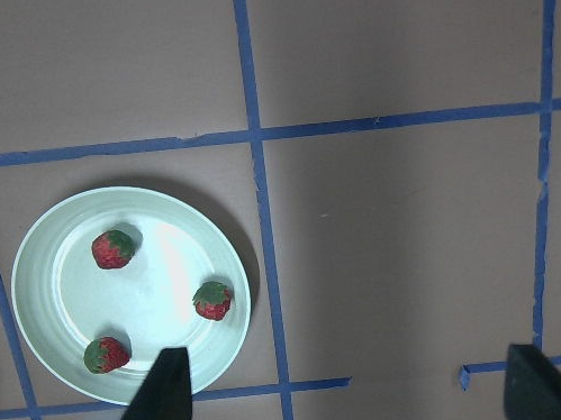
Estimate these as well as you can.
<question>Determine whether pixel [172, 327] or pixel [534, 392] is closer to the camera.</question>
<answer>pixel [534, 392]</answer>
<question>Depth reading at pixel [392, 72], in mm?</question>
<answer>414</answer>
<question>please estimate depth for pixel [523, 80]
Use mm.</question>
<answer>413</answer>
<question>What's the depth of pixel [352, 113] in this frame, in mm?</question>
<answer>422</answer>
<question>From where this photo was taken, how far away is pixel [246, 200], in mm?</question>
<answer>442</answer>
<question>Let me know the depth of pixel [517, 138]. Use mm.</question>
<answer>424</answer>
